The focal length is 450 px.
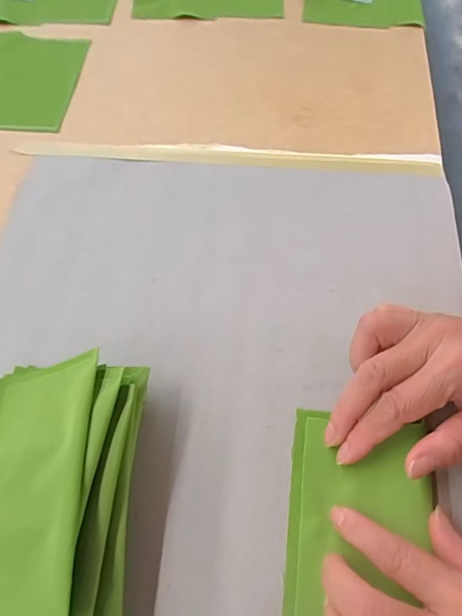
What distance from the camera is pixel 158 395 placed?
0.298 m

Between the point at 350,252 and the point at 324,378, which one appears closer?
the point at 324,378

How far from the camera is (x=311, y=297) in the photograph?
33.6 cm

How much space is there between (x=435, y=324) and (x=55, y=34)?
0.488 metres

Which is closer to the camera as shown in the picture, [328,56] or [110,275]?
[110,275]

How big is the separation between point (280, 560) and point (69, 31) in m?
0.540

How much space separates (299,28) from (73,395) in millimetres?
442

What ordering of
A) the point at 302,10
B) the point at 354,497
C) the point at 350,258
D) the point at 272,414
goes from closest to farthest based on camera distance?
the point at 354,497, the point at 272,414, the point at 350,258, the point at 302,10

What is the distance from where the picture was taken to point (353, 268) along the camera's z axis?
0.341 meters

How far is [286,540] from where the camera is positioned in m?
0.251

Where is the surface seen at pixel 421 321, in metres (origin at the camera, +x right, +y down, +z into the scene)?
(0.117, 0.009, 0.267)

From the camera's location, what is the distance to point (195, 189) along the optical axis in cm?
39.5

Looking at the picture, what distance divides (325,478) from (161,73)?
16.10 inches

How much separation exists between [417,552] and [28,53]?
21.88 inches

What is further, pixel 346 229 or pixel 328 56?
pixel 328 56

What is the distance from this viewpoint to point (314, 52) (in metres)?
0.471

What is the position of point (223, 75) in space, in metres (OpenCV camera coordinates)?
(-0.006, -0.224, 0.460)

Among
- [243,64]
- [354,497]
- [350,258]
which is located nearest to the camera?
[354,497]

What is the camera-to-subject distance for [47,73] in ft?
1.560

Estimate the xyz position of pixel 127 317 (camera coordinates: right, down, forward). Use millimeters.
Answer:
(-74, 8, 333)

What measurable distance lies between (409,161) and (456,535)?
304 millimetres

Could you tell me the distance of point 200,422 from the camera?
0.289 meters

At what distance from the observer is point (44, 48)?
0.496 metres
